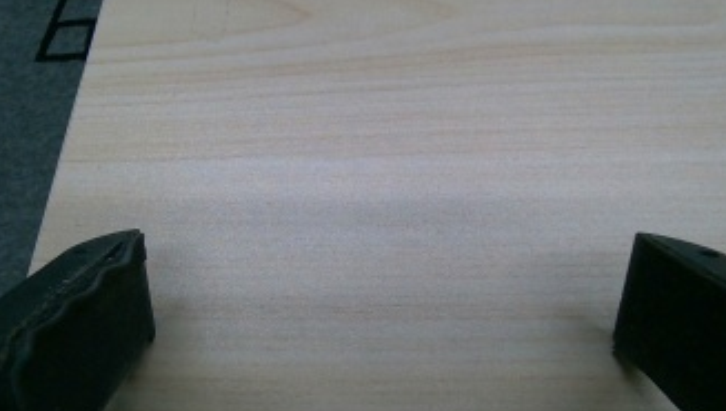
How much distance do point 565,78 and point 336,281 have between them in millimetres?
83

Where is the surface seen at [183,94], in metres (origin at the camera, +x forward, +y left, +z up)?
(0.126, 0.047, 0.029)

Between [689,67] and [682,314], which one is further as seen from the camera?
[689,67]

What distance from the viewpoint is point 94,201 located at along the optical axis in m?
0.110

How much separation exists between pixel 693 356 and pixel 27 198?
934 millimetres

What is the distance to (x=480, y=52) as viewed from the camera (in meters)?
0.135

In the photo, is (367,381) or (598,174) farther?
(598,174)

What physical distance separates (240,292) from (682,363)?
7.9 centimetres

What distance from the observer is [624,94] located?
13.0cm

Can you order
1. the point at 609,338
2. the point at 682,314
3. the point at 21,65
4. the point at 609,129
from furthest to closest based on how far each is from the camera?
the point at 21,65 > the point at 609,129 > the point at 609,338 > the point at 682,314

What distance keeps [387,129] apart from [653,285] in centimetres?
6.7

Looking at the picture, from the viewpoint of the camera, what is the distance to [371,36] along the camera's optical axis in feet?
0.450

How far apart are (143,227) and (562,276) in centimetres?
9.3

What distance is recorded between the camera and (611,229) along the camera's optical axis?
0.110 meters

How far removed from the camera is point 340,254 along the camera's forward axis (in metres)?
0.105

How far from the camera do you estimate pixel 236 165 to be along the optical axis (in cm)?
11.6

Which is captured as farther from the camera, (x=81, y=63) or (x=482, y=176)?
(x=81, y=63)

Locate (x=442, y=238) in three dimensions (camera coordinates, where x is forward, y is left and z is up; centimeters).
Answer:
(10.8, -1.8, -0.8)

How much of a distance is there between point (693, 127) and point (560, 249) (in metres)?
0.052

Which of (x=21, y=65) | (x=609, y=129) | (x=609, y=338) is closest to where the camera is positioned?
(x=609, y=338)

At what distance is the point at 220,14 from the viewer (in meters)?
0.140

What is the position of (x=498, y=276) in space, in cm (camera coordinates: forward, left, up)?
(10.4, -2.9, -1.5)

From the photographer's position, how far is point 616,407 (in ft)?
0.302
